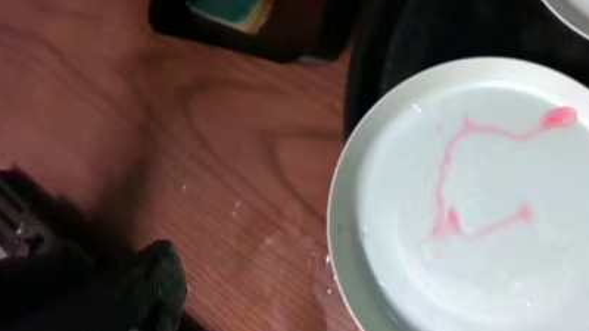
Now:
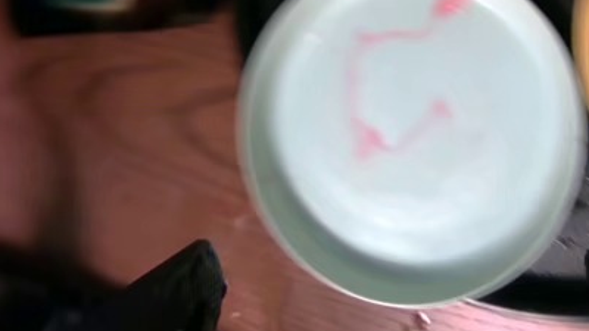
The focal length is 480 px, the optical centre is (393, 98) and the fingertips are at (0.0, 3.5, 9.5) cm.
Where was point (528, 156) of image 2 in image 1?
out of view
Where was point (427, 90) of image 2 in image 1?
[516, 191]
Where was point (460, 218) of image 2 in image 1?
[518, 323]
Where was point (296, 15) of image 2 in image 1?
[413, 87]
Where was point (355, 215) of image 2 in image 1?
[414, 287]
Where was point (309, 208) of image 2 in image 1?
[371, 266]
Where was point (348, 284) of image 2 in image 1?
out of view
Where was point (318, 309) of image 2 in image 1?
out of view
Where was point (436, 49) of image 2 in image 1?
[534, 156]
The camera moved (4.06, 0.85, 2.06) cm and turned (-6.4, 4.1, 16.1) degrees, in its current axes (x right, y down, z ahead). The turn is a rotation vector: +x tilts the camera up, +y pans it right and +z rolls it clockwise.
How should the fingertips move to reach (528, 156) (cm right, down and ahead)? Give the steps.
Same point in image 1: out of view, so can't triangulate
Depth ≈ 24.9 cm
Right of the camera = (x - centre x) · depth / focal length = (528 - 393) · 24.9 / 480 = 7.0 cm
Down from the camera = (y - centre y) · depth / focal length = (156 - 98) · 24.9 / 480 = 3.0 cm
Offset = (right, down, depth) - fingertips = (7.0, 3.0, 24.9) - (0.0, 3.5, 9.5) = (7.0, -0.5, 15.4) cm
Would the fingertips close on that exact spot? no
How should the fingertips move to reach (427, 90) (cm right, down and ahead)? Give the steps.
Same point in image 1: (516, 191)
Lens distortion: small
With the camera's turn undone = (516, 191) rotated by (6.4, -4.1, -16.1) degrees = (492, 104)
Parallax in x = 492 - 427 = 65 px
Pixels from centre = 492 - 393 = 99 px
Depth = (focal length · move right - pixels from centre · move ahead) / parallax = (480 · 4.06 - 99 · 2.06) / 65 = (1948.8 - 203.94) / 65 = 1744.86 / 65 = 26.8 cm
Right of the camera = (x - centre x) · depth / focal length = (427 - 393) · 26.8 / 480 = 1.9 cm
Down from the camera = (y - centre y) · depth / focal length = (90 - 98) · 26.8 / 480 = -0.4 cm
Offset = (right, down, depth) - fingertips = (1.9, -0.4, 26.8) - (0.0, 3.5, 9.5) = (1.9, -3.9, 17.3) cm
Would the fingertips close on that exact spot? no
